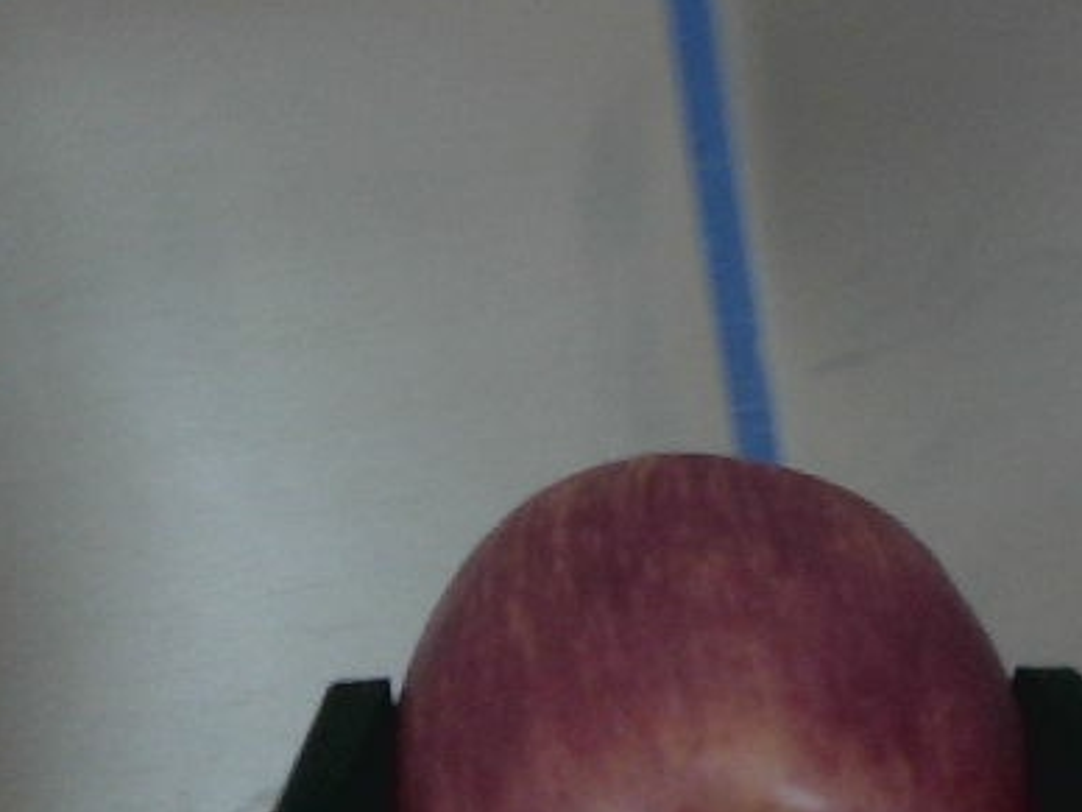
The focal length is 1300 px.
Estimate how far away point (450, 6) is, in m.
0.268
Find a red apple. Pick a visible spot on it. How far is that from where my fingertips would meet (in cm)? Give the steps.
Where the fingertips would meet: pixel (697, 727), depth ≈ 16.0 cm
Red apple: pixel (704, 698), depth ≈ 12.9 cm
Forward = object depth - fingertip depth = 12.9 - 16.0 = -3.1 cm
Right of the fingertips ≈ -0.2 cm
Down from the fingertips ≈ -1.4 cm
Total distance = sqrt(forward^2 + right^2 + down^2) = sqrt((-3.1)^2 + (-0.2)^2 + (-1.4)^2) = 3.4 cm
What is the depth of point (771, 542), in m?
0.143
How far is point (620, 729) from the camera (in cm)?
12.8
